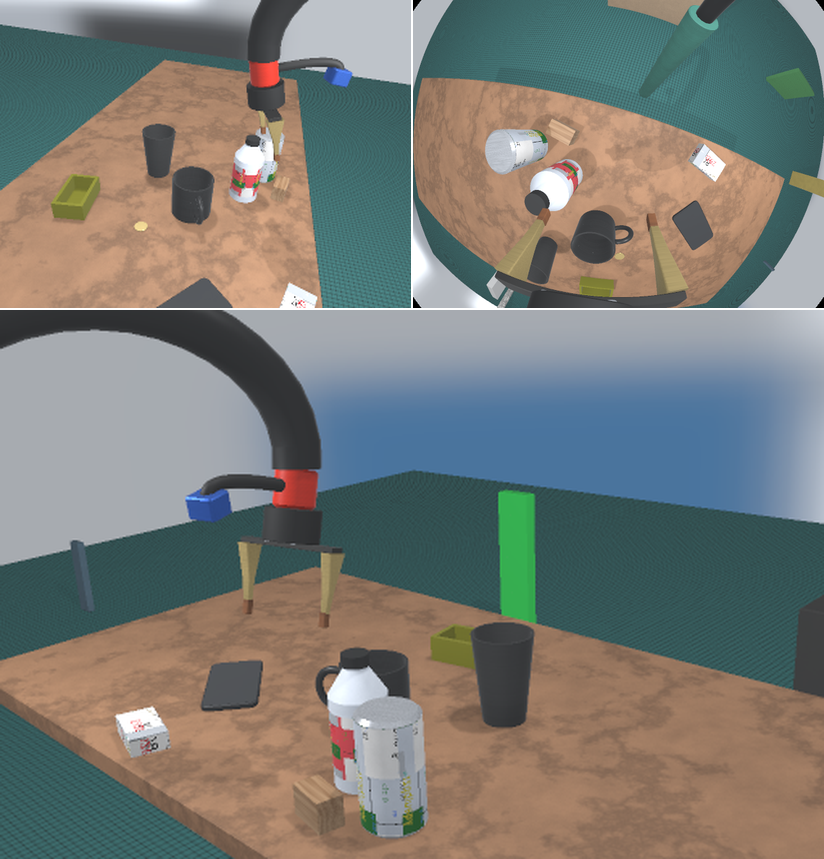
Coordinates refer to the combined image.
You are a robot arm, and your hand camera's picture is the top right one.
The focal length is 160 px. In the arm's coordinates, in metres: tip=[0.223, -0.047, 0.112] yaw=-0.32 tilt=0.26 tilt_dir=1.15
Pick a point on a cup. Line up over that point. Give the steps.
Cup: at (542, 260)
Spot straight below the gripper: (606, 170)
Error right in the image ≈ -0.132 m
Error up in the image ≈ -0.181 m
Image right, in the arm's axes = (cos(yaw), sin(yaw)) = (cos(-0.32), sin(-0.32)) = (0.949, -0.315)
Image up, in the arm's axes = (-sin(yaw), cos(yaw)) = (0.315, 0.949)
Move = error right * image right + error up * image up = -0.132 * (0.949, -0.315) + (-0.181) * (0.315, 0.949) = (-0.182, -0.130) m
Target = tip + move = (0.223, -0.047) + (-0.182, -0.130) = (0.041, -0.177) m
Distance to move = sqrt((-0.182)^2 + (-0.130)^2) = 0.224 m
Lined up to begin with (within 0.02 m)? 0.224 >= 0.02, so no
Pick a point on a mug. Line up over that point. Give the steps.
Mug: at (597, 243)
Spot straight below the gripper: (606, 170)
Error right in the image ≈ -0.022 m
Error up in the image ≈ -0.169 m
Image right, in the arm's axes = (cos(yaw), sin(yaw)) = (cos(-0.32), sin(-0.32)) = (0.949, -0.315)
Image up, in the arm's axes = (-sin(yaw), cos(yaw)) = (0.315, 0.949)
Move = error right * image right + error up * image up = -0.022 * (0.949, -0.315) + (-0.169) * (0.315, 0.949) = (-0.074, -0.153) m
Target = tip + move = (0.223, -0.047) + (-0.074, -0.153) = (0.149, -0.200) m
Distance to move = sqrt((-0.074)^2 + (-0.153)^2) = 0.170 m
Lined up to begin with (within 0.02 m)? 0.170 >= 0.02, so no
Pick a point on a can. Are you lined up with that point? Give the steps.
Can: at (514, 149)
Spot straight below the gripper: (606, 170)
Error right in the image ≈ -0.120 m
Error up in the image ≈ 0.055 m
Image right, in the arm's axes = (cos(yaw), sin(yaw)) = (cos(-0.32), sin(-0.32)) = (0.949, -0.315)
Image up, in the arm's axes = (-sin(yaw), cos(yaw)) = (0.315, 0.949)
Move = error right * image right + error up * image up = -0.120 * (0.949, -0.315) + 0.055 * (0.315, 0.949) = (-0.097, 0.090) m
Target = tip + move = (0.223, -0.047) + (-0.097, 0.090) = (0.126, 0.043) m
Distance to move = sqrt((-0.097)^2 + 0.090^2) = 0.132 m
Lined up (within 0.02 m)? 0.132 >= 0.02, so no
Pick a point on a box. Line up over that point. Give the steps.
Box: at (706, 162)
Spot straight below the gripper: (606, 170)
Error right in the image ≈ 0.206 m
Error up in the image ≈ 0.022 m
Image right, in the arm's axes = (cos(yaw), sin(yaw)) = (cos(-0.32), sin(-0.32)) = (0.949, -0.315)
Image up, in the arm's axes = (-sin(yaw), cos(yaw)) = (0.315, 0.949)
Move = error right * image right + error up * image up = 0.206 * (0.949, -0.315) + 0.022 * (0.315, 0.949) = (0.202, -0.044) m
Target = tip + move = (0.223, -0.047) + (0.202, -0.044) = (0.425, -0.091) m
Distance to move = sqrt(0.202^2 + (-0.044)^2) = 0.207 m
Lined up to begin with (within 0.02 m)? 0.207 >= 0.02, so no
